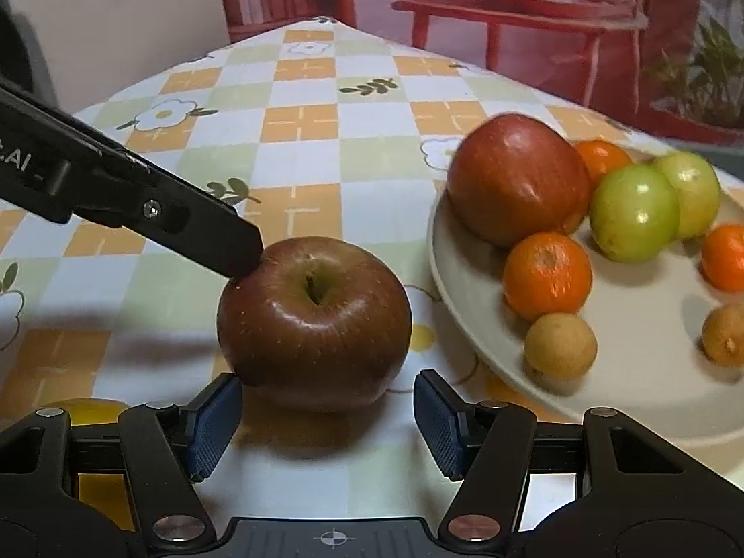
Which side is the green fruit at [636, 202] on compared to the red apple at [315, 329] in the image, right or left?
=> Right
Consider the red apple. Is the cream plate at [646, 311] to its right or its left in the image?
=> Right
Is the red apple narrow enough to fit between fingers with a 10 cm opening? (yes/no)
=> Yes
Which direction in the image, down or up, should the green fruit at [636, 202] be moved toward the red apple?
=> Down
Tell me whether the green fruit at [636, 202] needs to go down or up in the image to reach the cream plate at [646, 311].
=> Down
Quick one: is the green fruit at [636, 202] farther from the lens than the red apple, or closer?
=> Farther
